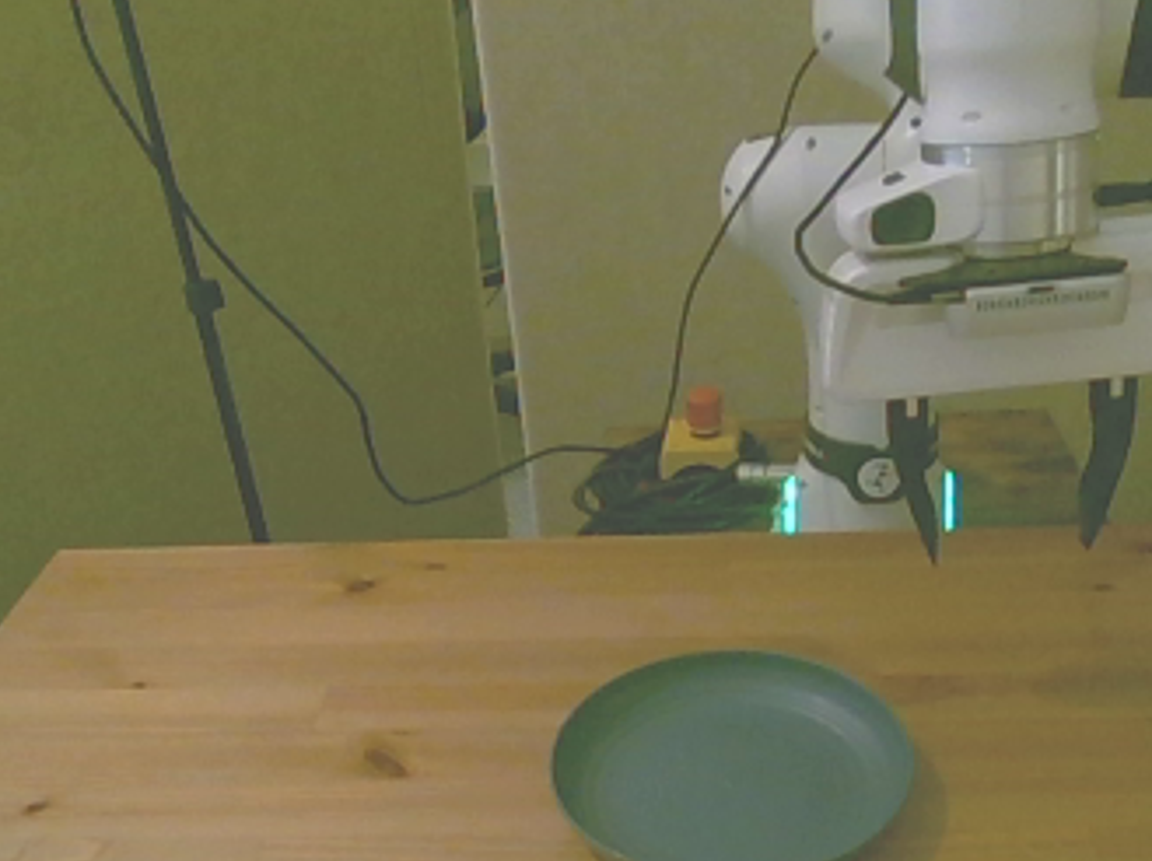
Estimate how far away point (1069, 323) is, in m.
0.691
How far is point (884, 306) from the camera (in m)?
0.691
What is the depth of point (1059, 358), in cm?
69.9
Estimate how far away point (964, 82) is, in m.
0.630
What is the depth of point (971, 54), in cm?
61.9
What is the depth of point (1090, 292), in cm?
68.6
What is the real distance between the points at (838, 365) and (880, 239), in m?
0.068
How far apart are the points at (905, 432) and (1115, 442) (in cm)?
11.3
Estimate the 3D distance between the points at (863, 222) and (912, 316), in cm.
6.0
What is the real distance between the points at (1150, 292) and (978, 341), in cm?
8.8
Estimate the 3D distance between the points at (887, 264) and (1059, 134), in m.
0.097
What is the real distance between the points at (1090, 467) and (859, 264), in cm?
17.2
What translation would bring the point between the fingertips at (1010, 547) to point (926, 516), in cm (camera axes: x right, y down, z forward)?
-5.1, -1.6, -1.9
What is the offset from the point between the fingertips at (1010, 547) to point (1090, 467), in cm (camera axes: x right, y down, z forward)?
3.5, -4.1, -3.3
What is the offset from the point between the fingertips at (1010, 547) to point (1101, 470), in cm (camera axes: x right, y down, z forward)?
4.1, -3.9, -3.2
